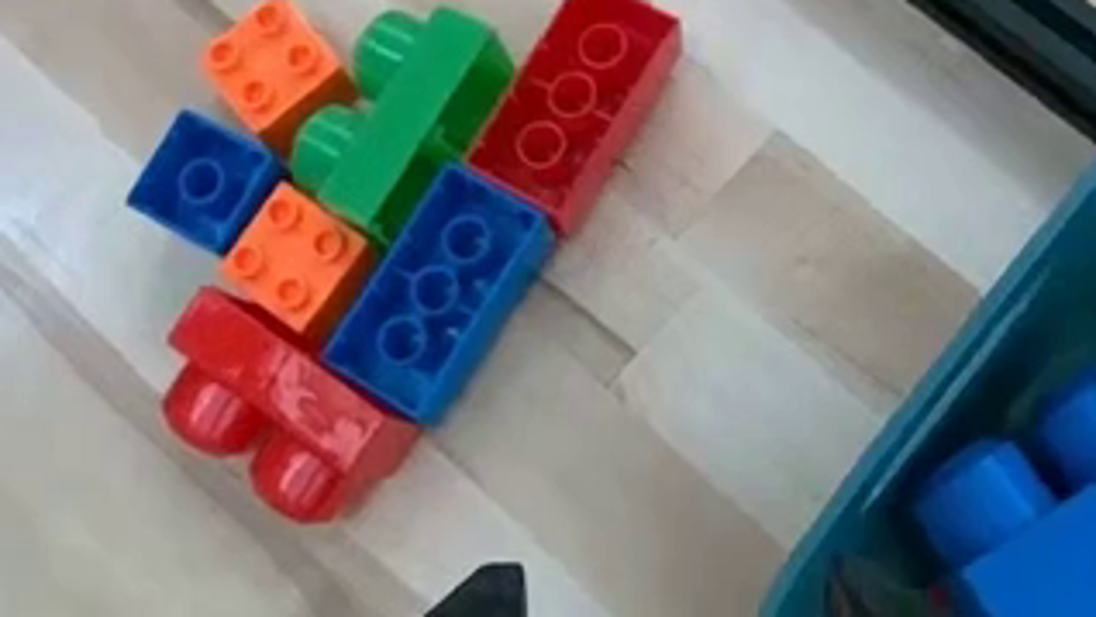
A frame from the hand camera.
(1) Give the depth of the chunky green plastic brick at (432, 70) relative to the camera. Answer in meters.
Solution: 0.296 meters.
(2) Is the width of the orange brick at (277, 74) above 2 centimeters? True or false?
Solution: True.
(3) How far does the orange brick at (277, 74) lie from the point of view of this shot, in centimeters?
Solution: 31.5 centimeters.
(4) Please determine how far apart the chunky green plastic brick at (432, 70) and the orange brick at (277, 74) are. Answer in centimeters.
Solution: 5.0 centimeters.
